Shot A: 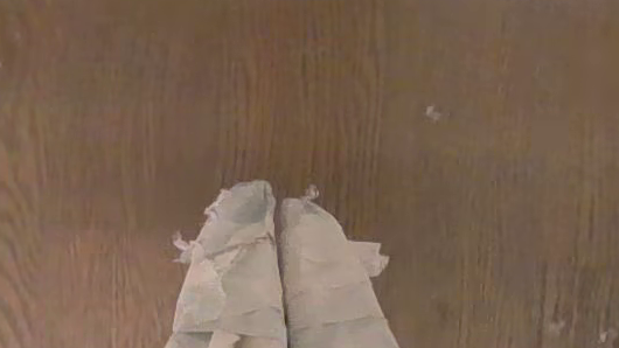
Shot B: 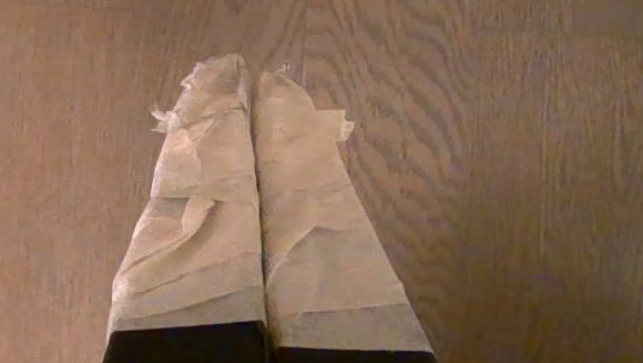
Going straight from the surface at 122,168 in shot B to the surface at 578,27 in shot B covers 36.0 centimeters.
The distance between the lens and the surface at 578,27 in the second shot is 58.2 centimeters.
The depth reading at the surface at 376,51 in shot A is 61.7 centimeters.
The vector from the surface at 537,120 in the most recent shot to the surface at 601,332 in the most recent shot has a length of 17.8 centimeters.
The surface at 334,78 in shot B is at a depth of 55.6 centimeters.
